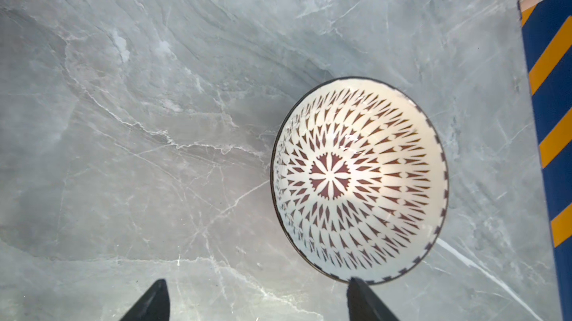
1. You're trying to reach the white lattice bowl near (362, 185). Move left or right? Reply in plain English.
Relative to the end effector, the white lattice bowl near (362, 185) falls on the right.
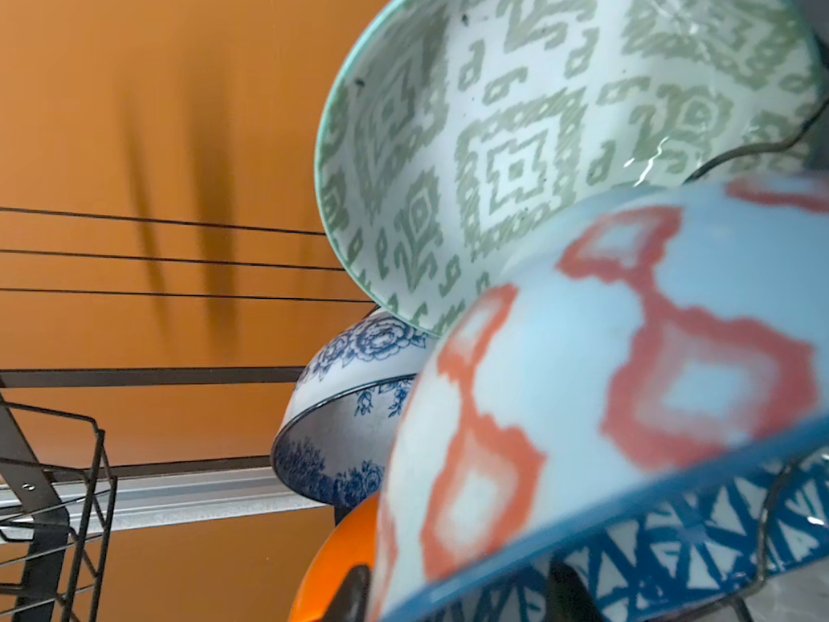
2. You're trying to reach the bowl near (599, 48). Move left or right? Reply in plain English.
Relative to the end effector, the bowl near (599, 48) falls on the right.
